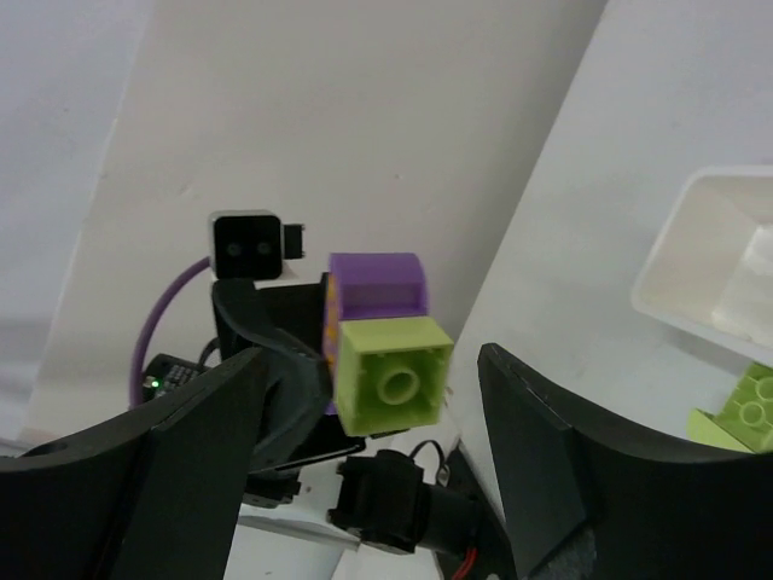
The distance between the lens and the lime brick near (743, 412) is 0.26 metres.
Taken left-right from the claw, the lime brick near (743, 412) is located 0.20 metres to the right.
